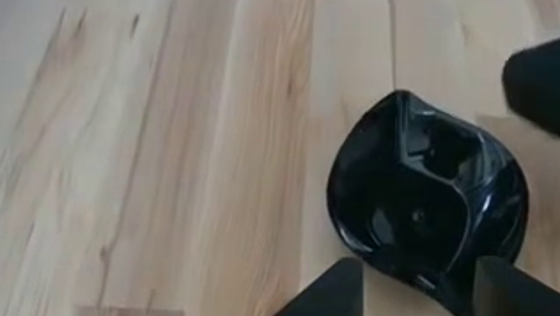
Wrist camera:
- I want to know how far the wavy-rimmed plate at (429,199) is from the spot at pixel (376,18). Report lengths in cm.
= 15.0
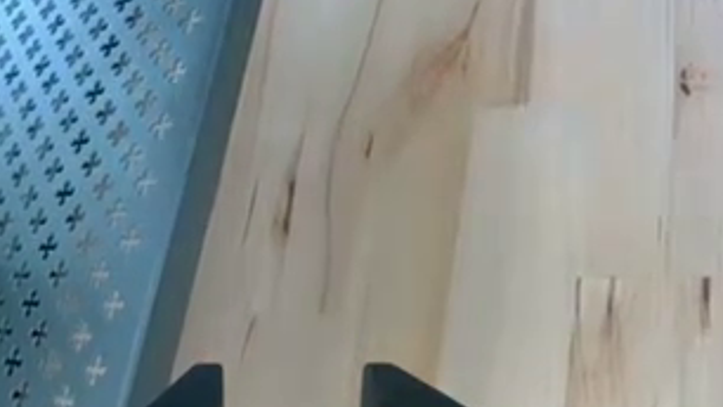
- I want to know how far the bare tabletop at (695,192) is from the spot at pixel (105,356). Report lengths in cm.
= 19.5
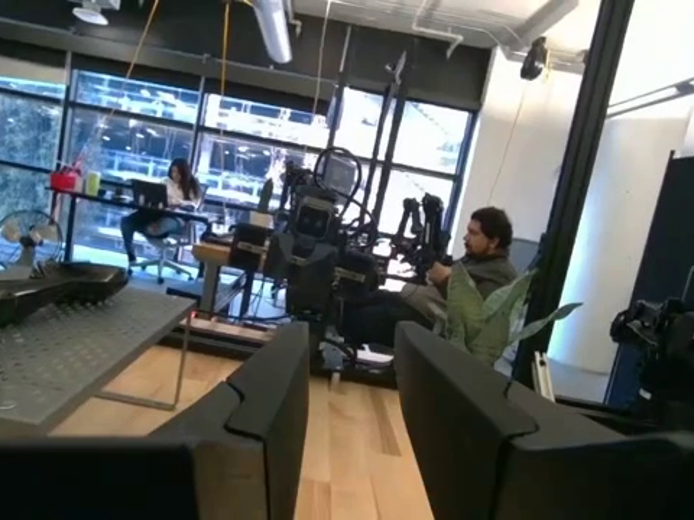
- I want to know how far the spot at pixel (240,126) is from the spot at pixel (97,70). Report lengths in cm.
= 135.2
